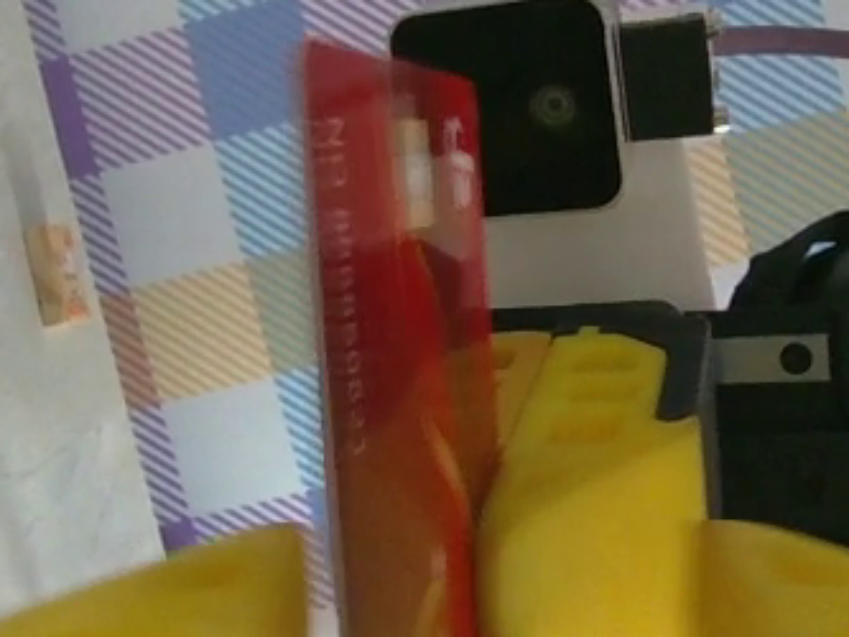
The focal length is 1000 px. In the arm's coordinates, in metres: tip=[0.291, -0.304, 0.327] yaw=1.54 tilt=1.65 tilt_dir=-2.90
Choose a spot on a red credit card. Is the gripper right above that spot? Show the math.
Red credit card: pixel (391, 128)
Going straight down, the gripper lands at: (435, 593)
Offset right in the picture ≈ -0.042 m
Offset up in the picture ≈ 0.005 m
Picture right, in the arm's axes = (cos(yaw), sin(yaw)) = (cos(1.54), sin(1.54)) = (0.031, 1.000)
Picture up, in the arm's axes = (-sin(yaw), cos(yaw)) = (-1.000, 0.031)
Move = offset right × picture right + offset up × picture up = -0.042 × (0.031, 1.000) + 0.005 × (-1.000, 0.031) = (-0.006, -0.042) m
New position = tip + move = (0.291, -0.304) + (-0.006, -0.042) = (0.285, -0.346) m
Length of the move = √((-0.006)² + (-0.042)²) = 0.042 m
Lined up (within 0.02 m)? 0.042 ≥ 0.02, so no
